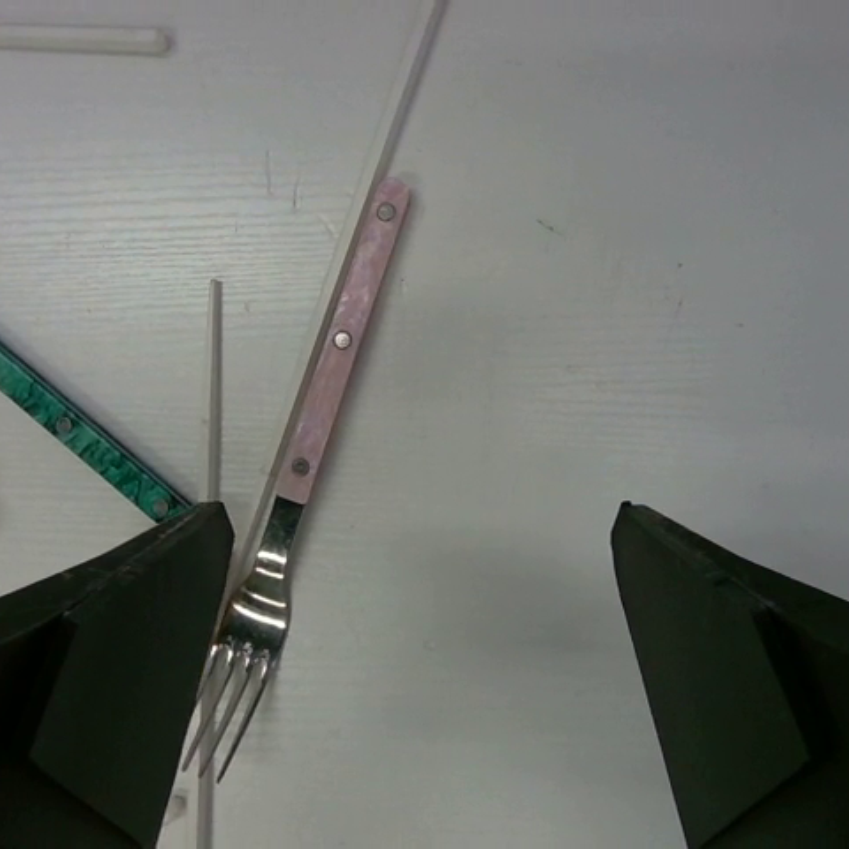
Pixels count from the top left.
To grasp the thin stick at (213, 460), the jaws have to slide left.
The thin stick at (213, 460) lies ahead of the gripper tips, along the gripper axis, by 7.3 centimeters.
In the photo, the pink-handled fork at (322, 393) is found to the left of the gripper.
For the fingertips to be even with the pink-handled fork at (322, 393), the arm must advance 8.6 centimeters.
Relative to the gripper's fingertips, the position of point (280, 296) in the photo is higher.
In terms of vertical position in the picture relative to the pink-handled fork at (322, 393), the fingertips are further down.
